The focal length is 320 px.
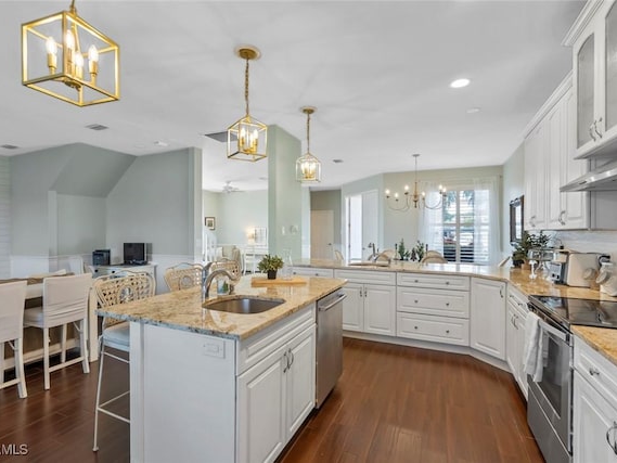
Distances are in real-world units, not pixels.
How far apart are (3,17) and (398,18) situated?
2555 millimetres

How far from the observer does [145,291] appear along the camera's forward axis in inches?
100

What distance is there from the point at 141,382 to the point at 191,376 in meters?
0.33

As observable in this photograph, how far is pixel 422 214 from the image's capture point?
24.1 ft

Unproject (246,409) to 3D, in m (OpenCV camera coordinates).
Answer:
(-0.30, 0.84, 1.52)

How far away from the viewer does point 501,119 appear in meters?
4.01

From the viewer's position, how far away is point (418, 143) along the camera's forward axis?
16.8 feet

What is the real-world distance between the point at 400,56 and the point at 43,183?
605cm

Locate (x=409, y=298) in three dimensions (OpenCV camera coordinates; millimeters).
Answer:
(1154, 775, 3731)

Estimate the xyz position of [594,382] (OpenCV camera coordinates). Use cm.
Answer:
(120, 63, 139)

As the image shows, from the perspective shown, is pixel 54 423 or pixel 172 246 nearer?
pixel 54 423

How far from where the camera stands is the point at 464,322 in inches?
139

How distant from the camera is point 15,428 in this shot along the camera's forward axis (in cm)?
218

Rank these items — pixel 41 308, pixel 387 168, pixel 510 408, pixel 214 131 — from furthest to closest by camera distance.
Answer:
pixel 387 168, pixel 214 131, pixel 41 308, pixel 510 408

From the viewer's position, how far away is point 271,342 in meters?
1.75

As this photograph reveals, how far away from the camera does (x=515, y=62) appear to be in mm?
2656

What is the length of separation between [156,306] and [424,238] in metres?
6.46

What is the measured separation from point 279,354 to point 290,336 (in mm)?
151

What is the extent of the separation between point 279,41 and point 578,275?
9.57 feet

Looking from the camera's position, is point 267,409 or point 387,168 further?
point 387,168

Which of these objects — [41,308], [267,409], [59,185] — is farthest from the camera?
[59,185]

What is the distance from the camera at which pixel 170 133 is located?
453cm

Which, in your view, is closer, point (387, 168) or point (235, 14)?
point (235, 14)
